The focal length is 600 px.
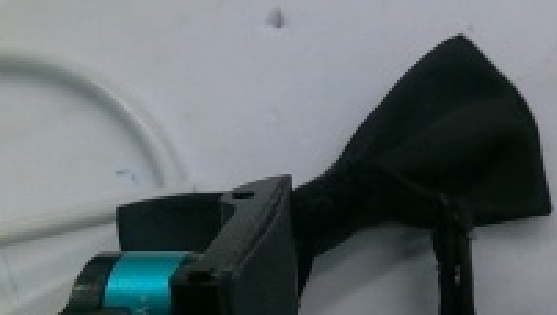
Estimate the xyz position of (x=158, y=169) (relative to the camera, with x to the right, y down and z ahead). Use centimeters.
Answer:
(-3.0, 0.3, 16.3)

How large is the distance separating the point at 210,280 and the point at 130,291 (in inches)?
0.57

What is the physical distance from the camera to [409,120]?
0.135m

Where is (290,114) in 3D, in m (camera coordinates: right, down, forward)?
(0.004, -0.011, 0.161)

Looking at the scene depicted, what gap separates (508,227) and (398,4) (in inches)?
2.81

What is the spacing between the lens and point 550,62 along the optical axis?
0.489ft

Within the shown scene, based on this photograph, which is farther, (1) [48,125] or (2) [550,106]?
(1) [48,125]

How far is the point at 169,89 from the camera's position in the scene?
0.173 meters

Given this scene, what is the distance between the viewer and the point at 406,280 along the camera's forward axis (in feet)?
0.442

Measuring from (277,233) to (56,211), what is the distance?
0.303 ft

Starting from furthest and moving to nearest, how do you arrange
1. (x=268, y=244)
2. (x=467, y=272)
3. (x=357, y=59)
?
(x=357, y=59)
(x=467, y=272)
(x=268, y=244)

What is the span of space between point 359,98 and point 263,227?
80mm

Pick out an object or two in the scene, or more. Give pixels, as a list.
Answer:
- white wire rack [12, 87]

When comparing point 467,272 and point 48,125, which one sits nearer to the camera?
point 467,272

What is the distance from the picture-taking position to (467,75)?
0.136 meters

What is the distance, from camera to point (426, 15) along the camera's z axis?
16.4 centimetres

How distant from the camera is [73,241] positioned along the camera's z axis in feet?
0.525

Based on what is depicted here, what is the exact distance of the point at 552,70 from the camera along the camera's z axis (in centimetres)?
14.8
